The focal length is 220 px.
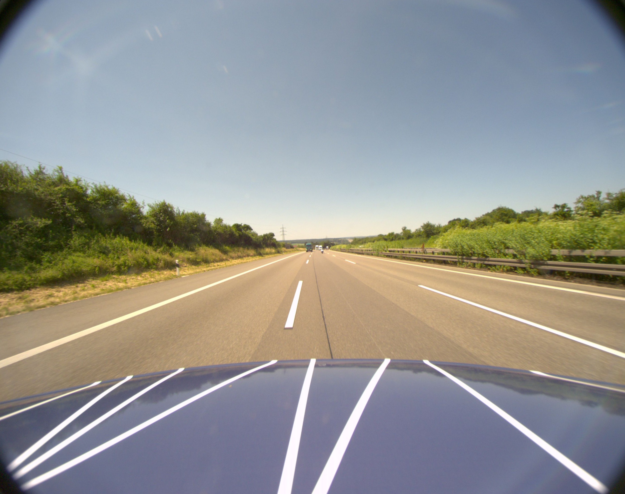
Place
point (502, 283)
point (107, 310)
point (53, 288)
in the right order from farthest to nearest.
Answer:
point (53, 288)
point (502, 283)
point (107, 310)

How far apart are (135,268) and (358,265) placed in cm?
1602

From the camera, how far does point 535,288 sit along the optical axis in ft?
25.2

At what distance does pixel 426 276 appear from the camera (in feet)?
37.2

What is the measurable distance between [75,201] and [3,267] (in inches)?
326

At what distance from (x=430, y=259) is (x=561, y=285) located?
29.2 feet

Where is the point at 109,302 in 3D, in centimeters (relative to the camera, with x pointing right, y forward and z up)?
(-719, 771, -185)

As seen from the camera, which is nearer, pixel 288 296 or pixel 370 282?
pixel 288 296

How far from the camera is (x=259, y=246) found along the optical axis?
56307 mm

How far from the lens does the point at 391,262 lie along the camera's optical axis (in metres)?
20.7

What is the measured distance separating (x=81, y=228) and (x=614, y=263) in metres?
26.4

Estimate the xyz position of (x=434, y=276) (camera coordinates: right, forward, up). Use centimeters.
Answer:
(623, 1128, -137)

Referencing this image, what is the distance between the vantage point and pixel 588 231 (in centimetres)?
714

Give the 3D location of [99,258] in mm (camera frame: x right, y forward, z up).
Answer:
(-12898, 13191, -522)

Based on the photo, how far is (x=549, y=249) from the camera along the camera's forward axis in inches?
321

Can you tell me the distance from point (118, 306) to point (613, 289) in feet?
49.6

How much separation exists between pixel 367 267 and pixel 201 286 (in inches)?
442

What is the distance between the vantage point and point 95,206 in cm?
1593

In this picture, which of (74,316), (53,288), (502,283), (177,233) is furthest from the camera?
(177,233)

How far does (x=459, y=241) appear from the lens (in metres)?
12.7

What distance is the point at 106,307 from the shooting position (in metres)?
6.89

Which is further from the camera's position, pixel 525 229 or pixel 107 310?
pixel 525 229

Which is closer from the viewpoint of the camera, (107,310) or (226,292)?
(107,310)
